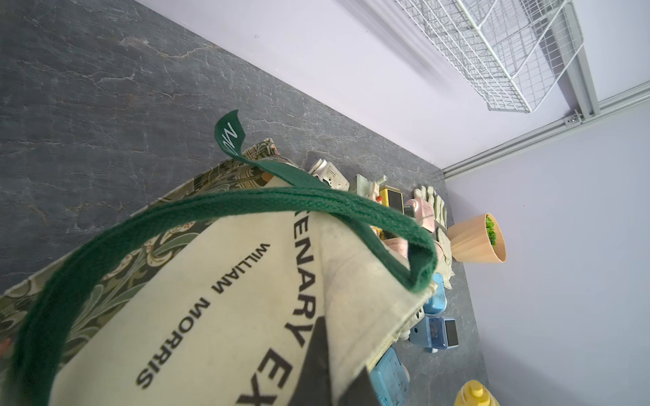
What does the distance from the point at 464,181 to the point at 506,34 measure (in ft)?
1.660

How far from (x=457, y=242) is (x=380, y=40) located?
1.854 ft

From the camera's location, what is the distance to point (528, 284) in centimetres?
65.2

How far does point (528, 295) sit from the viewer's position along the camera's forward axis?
0.646 m

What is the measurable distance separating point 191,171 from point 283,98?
0.759ft

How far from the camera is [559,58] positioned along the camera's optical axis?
46.0 centimetres

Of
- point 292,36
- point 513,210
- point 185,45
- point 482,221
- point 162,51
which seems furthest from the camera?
point 513,210

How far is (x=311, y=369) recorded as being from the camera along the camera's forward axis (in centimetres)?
6.3

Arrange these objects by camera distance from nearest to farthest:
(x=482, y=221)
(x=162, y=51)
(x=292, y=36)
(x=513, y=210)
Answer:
1. (x=162, y=51)
2. (x=292, y=36)
3. (x=482, y=221)
4. (x=513, y=210)

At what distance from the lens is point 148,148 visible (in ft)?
0.950

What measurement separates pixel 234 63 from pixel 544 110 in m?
0.801

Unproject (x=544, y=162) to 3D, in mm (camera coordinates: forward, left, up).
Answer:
(688, -658, 106)

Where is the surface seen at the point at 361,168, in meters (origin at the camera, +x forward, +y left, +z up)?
(0.550, -0.083, 0.071)

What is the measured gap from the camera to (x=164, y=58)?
332 mm

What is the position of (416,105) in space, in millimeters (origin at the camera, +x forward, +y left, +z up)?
(570, -223, 223)

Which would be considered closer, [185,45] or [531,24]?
[185,45]

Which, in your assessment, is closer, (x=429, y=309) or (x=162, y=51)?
(x=162, y=51)

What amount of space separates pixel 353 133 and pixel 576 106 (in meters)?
0.610

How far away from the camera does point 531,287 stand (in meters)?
0.646

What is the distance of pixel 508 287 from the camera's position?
682mm

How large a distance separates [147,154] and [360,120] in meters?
0.466

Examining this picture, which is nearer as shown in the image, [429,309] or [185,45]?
[185,45]

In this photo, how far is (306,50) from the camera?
0.424 m
